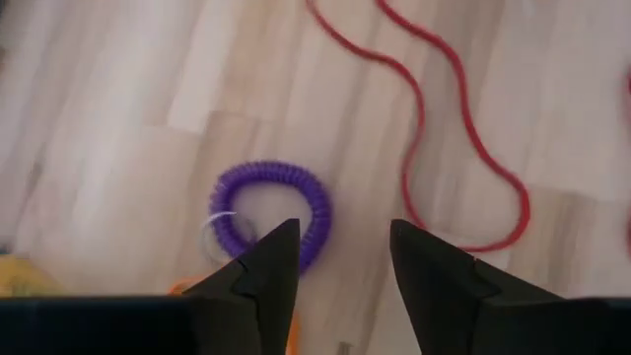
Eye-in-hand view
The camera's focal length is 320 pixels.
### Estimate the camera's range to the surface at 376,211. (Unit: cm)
13.1 centimeters

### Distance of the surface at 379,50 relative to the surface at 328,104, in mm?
32 millimeters

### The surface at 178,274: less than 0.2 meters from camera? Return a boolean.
true

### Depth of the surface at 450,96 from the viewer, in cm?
13.2 centimeters

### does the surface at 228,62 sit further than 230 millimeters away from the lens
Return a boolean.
false

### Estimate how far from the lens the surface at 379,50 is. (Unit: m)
0.141 meters

